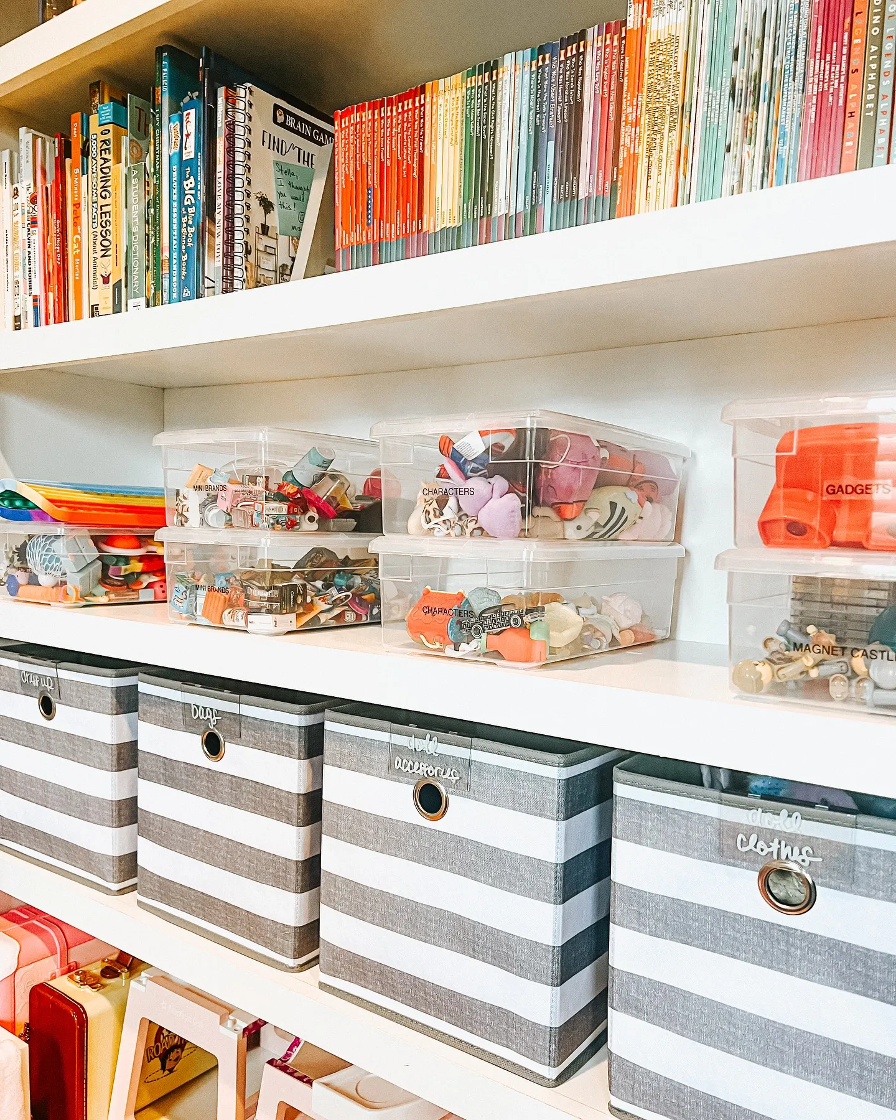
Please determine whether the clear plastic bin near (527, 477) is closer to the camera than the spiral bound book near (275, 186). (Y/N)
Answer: Y
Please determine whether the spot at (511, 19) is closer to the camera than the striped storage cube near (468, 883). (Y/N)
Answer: N
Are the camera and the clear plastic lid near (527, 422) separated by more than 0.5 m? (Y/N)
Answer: Y
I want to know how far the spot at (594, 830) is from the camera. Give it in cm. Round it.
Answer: 121 cm from the camera.
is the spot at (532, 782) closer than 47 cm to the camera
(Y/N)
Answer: N
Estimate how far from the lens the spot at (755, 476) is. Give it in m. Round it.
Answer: 1.12 m.
